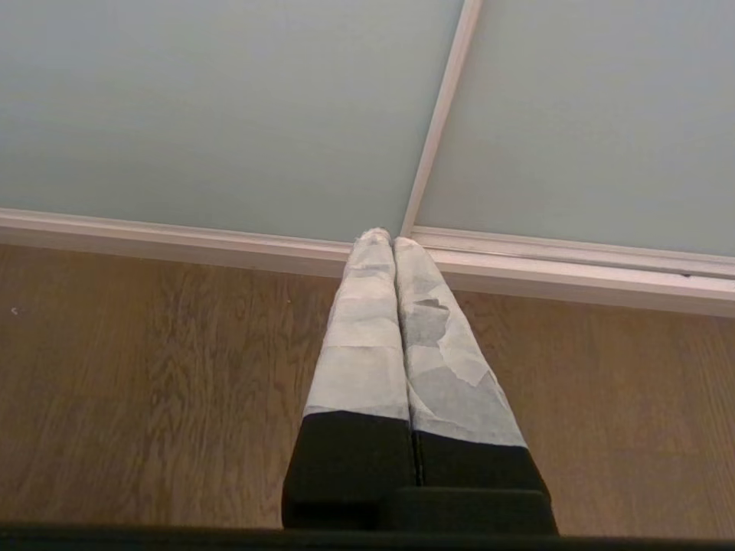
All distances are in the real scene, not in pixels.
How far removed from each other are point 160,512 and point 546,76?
26.46 inches

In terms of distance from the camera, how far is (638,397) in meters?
0.815

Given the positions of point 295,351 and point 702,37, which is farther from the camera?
point 295,351

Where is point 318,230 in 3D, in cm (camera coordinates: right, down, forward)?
(-7.2, -6.5, 71.7)

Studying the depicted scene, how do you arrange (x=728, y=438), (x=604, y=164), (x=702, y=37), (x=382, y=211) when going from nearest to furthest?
(x=702, y=37) → (x=604, y=164) → (x=382, y=211) → (x=728, y=438)

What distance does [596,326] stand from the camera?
857 millimetres

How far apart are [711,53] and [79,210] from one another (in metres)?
0.774

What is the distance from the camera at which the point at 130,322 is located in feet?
2.396

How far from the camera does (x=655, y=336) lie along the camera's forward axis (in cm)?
86.6

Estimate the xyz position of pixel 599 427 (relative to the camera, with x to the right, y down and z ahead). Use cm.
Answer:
(36.1, 23.8, 78.5)

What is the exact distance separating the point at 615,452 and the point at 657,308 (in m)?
0.268

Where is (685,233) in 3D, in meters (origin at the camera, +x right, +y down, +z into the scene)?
(0.424, -0.057, 0.675)

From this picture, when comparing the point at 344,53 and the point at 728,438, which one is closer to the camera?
the point at 344,53

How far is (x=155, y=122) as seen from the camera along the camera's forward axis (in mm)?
519

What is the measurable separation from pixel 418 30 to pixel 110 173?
16.85 inches

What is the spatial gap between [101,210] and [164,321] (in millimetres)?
188

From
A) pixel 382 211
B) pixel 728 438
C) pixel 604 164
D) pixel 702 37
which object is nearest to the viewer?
pixel 702 37

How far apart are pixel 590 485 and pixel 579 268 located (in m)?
0.326

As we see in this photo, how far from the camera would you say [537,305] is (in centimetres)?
85.3

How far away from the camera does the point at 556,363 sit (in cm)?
81.8

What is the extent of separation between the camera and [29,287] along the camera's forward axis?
2.421 feet

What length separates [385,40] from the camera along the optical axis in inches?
16.34
